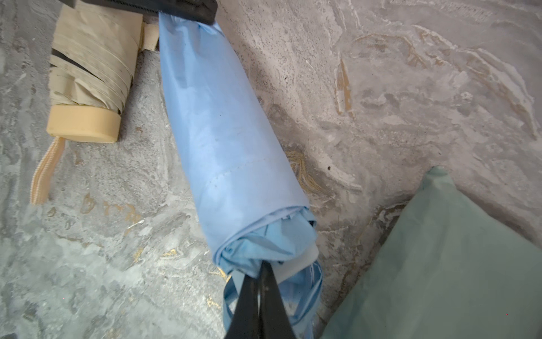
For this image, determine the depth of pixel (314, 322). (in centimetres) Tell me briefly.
Estimated at 13.6 centimeters.

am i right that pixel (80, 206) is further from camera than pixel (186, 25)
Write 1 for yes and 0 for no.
1

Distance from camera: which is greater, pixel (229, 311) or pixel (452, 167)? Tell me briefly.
Pixel (452, 167) lies farther out.

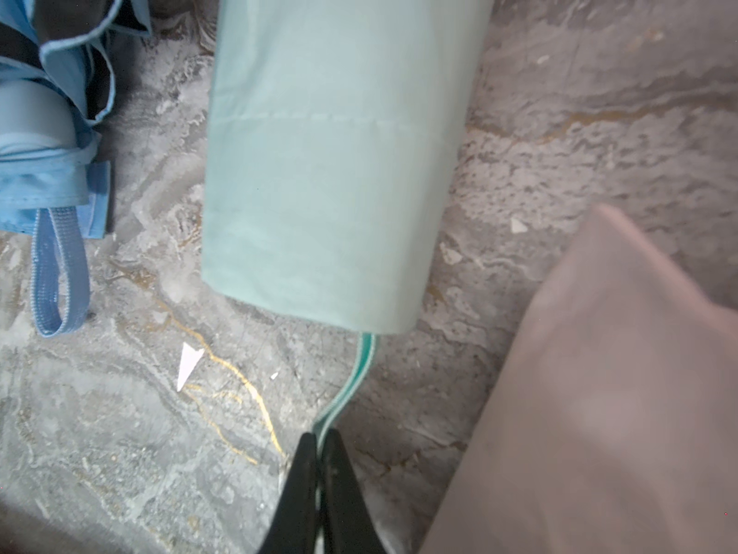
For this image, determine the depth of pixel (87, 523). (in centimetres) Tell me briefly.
Estimated at 12.6 centimeters.

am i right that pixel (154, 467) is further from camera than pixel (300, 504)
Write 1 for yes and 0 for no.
1

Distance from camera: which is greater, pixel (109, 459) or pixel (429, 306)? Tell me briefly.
Pixel (109, 459) lies farther out.

